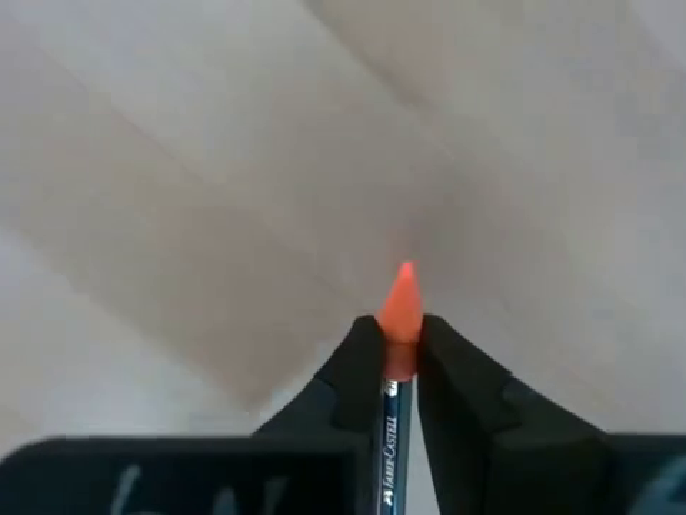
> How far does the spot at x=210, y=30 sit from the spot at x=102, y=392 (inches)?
4
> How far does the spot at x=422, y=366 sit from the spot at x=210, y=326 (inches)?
3
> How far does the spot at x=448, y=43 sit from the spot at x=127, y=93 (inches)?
3
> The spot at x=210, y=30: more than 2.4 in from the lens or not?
yep
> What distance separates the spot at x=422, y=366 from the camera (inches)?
4
